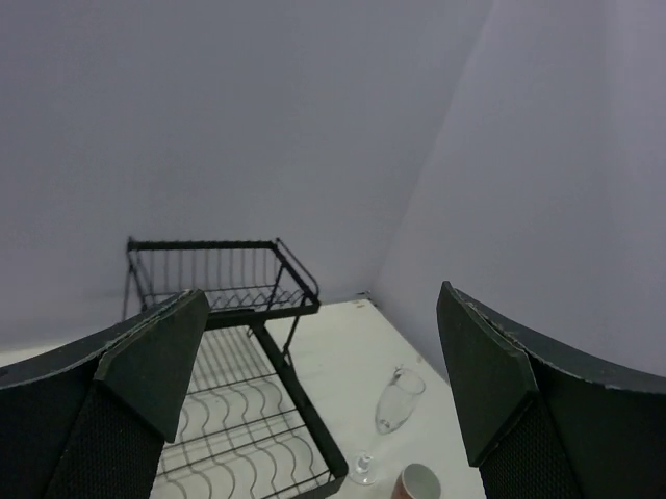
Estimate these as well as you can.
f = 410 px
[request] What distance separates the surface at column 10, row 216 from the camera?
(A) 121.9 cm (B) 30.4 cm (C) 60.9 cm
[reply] (C) 60.9 cm
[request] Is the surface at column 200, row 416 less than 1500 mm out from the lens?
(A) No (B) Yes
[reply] (B) Yes
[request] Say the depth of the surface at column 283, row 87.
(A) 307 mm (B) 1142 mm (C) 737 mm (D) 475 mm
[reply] (C) 737 mm
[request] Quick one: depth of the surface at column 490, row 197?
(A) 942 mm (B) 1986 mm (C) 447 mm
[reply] (A) 942 mm
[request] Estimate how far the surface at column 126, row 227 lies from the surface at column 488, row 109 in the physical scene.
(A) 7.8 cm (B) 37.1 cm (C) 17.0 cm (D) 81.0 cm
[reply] (D) 81.0 cm
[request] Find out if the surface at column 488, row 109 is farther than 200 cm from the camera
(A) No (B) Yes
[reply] (A) No
